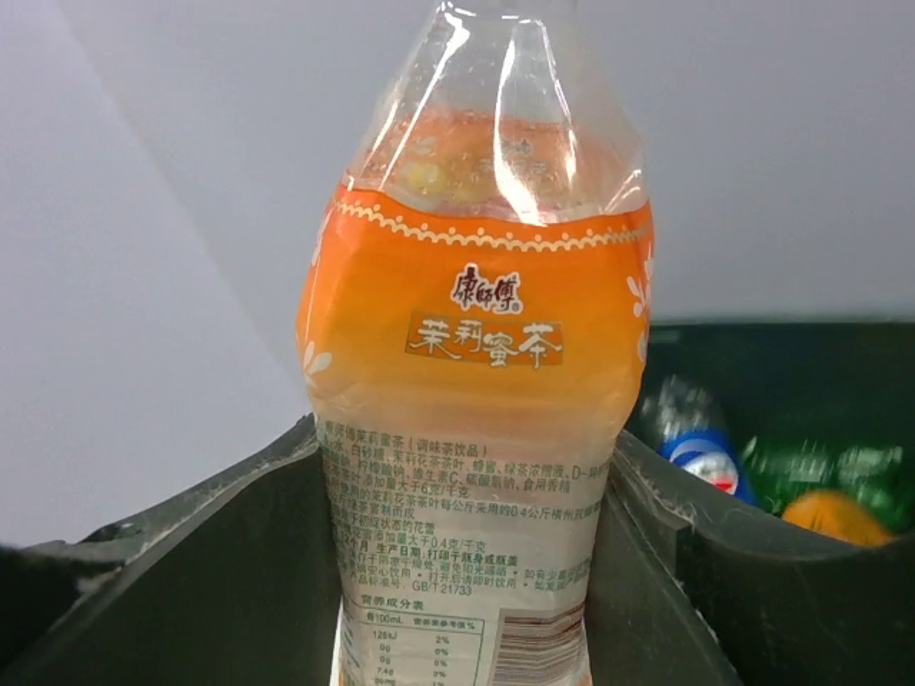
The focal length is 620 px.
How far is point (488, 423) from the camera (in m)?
0.094
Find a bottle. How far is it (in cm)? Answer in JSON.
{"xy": [476, 293], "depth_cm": 9.0}
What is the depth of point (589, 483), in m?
0.099
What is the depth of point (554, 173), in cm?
9.6
